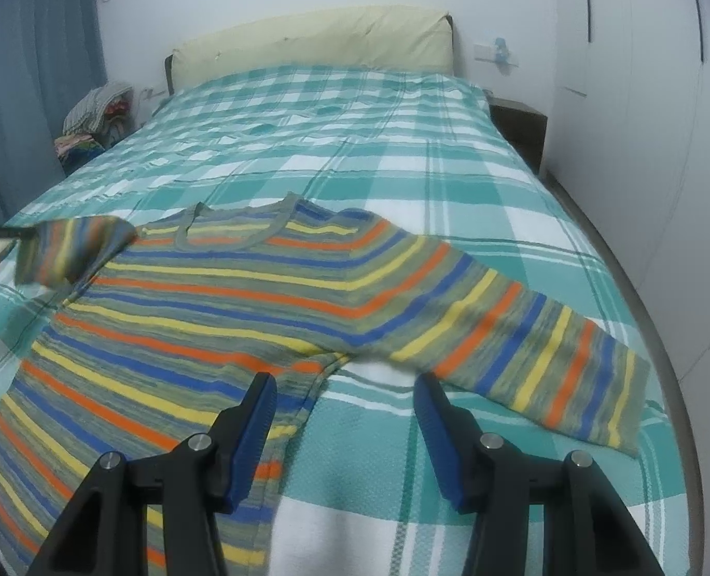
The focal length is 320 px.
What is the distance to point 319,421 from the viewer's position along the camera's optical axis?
19.0cm

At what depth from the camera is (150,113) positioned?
1.750 meters

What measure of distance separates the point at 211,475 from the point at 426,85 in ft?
4.787

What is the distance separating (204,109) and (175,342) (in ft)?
4.927

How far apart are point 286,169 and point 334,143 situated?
0.558 feet

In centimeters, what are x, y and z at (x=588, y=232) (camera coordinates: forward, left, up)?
(119.4, -110.6, 27.1)

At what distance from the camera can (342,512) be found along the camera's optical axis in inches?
5.73

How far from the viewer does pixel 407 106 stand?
37.49 inches

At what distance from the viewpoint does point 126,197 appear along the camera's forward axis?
1.790 feet

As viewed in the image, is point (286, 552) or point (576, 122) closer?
point (286, 552)

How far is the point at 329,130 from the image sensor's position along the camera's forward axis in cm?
74.9

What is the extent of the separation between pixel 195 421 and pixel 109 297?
234mm

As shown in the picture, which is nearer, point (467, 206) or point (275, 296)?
point (275, 296)

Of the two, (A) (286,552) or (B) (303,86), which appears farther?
(B) (303,86)

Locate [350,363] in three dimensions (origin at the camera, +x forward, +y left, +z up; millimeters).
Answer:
(223, 3, -54)

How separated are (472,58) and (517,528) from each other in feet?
6.332

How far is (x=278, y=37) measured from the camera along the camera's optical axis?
4.082 feet

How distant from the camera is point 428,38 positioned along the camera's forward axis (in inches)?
46.25

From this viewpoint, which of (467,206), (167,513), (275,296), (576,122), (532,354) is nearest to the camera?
(167,513)

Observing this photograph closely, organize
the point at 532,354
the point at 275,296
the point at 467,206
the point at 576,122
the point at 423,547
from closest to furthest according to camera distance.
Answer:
the point at 423,547 → the point at 532,354 → the point at 275,296 → the point at 467,206 → the point at 576,122

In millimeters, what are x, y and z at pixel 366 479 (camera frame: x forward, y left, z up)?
(160, -8, -110)

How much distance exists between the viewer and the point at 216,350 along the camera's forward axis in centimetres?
23.1

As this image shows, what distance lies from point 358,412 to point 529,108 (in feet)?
5.675
